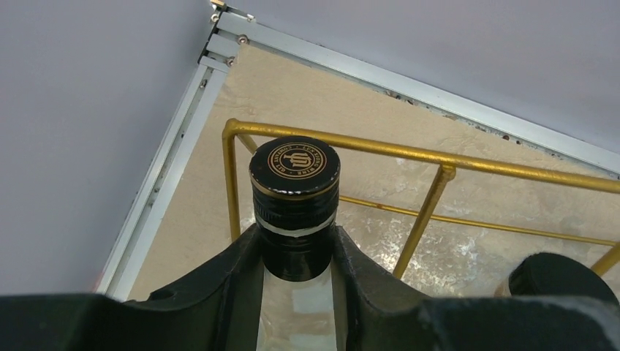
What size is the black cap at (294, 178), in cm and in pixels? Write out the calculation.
Actual size ≈ 3.2 cm
Edge pixels: (294, 136), (294, 229)
Size in the image = 229 − 136 = 93 px
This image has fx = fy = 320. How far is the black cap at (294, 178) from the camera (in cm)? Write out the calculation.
Depth = focal length × actual size ÷ size in the image = 320 × 3.2 ÷ 93 = 11.0 cm
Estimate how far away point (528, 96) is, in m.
0.320
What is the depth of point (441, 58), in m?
0.319
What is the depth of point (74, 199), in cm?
28.5
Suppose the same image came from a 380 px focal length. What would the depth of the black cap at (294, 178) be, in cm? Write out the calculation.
Depth = focal length × actual size ÷ size in the image = 380 × 3.2 ÷ 93 = 13.1 cm
